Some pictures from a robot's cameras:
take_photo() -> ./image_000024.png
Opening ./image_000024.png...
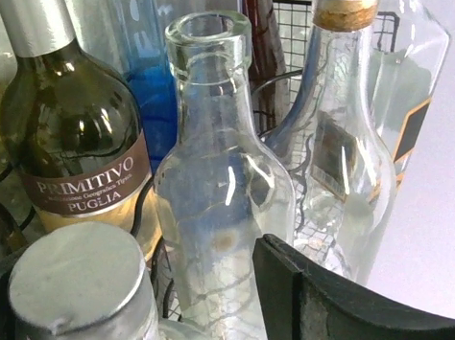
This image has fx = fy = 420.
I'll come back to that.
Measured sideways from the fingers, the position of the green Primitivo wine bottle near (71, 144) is 44 mm to the left.
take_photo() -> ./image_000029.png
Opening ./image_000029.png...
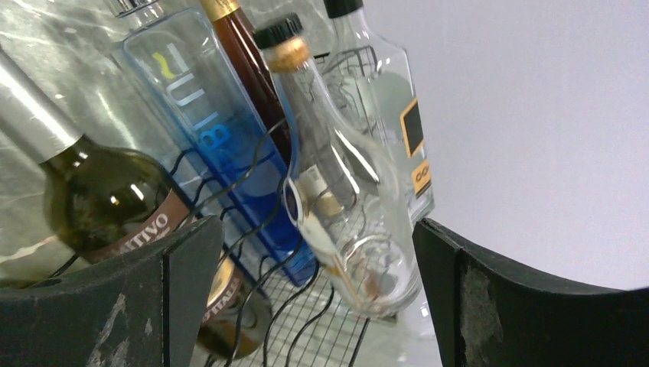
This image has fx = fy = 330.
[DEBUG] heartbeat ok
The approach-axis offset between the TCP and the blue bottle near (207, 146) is 131 mm.
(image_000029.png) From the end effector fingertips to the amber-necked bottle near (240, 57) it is 221 mm.
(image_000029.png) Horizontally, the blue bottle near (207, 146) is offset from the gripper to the left.
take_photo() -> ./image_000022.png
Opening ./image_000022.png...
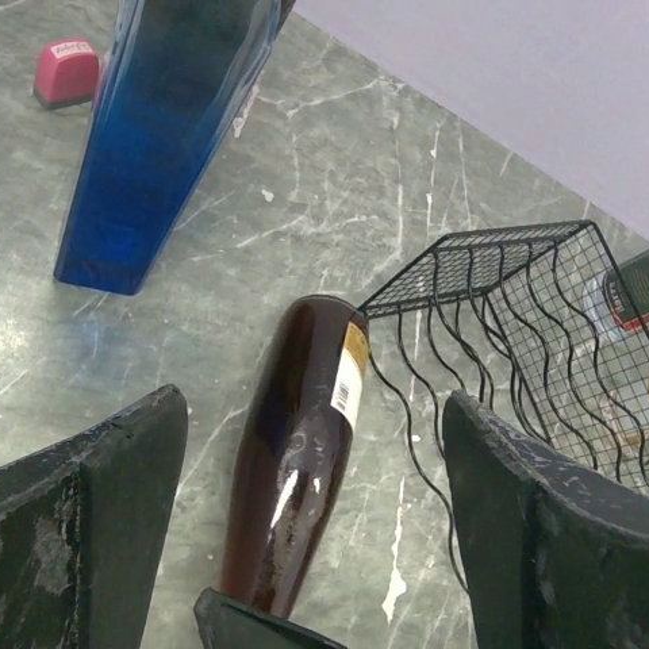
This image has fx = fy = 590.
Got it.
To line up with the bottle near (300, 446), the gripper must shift left.
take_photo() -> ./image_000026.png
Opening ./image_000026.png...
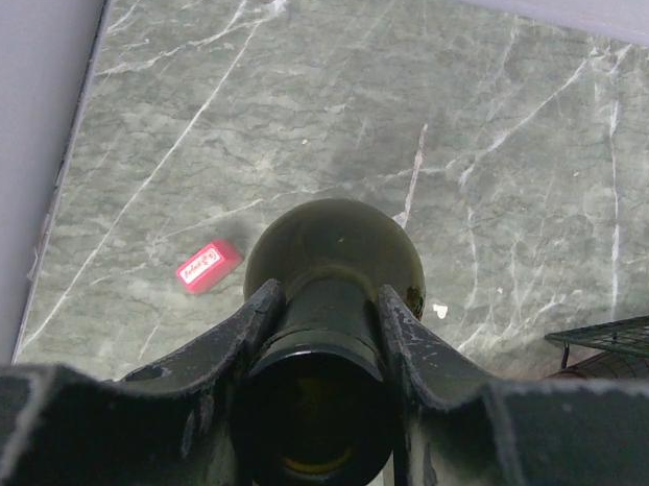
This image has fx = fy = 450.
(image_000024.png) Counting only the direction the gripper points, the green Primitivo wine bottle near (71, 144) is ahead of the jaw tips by 60 mm.
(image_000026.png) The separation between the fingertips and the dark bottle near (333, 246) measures 23 mm.
